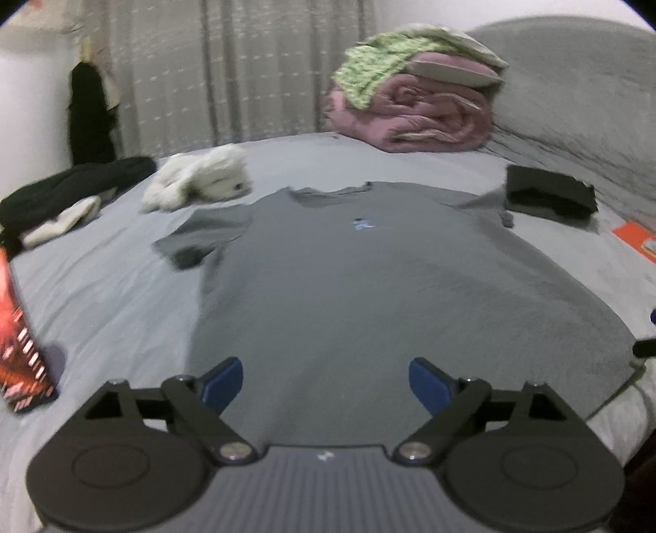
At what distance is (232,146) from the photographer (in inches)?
23.95

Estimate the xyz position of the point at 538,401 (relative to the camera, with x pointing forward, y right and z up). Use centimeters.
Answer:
(7.5, 6.7, -3.5)

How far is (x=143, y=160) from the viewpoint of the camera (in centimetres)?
94.4

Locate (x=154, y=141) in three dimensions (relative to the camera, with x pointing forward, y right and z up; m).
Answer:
(1.989, -1.382, 1.199)

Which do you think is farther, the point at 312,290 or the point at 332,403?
the point at 312,290

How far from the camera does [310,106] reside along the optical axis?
2.167 metres

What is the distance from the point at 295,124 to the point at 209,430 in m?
2.577

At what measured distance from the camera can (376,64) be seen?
0.964 metres

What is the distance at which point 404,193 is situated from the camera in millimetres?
562

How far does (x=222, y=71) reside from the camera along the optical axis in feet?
5.930

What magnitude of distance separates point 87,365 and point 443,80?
1264mm

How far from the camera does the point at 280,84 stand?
2.012m

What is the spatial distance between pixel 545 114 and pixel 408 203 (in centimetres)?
77.3

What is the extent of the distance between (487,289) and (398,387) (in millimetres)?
170

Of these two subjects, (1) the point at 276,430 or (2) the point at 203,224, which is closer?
(1) the point at 276,430

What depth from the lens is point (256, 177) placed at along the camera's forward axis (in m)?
0.755

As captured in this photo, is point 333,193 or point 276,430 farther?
point 333,193

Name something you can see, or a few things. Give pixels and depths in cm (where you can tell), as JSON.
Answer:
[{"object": "folded black garment", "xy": [550, 197], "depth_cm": 46.3}, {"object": "red packet", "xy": [21, 349]}, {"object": "grey T-shirt", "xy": [349, 279], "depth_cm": 33.1}, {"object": "white plush toy", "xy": [201, 176], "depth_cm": 57.8}, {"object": "rolled pink blanket", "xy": [414, 119], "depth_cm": 93.1}]
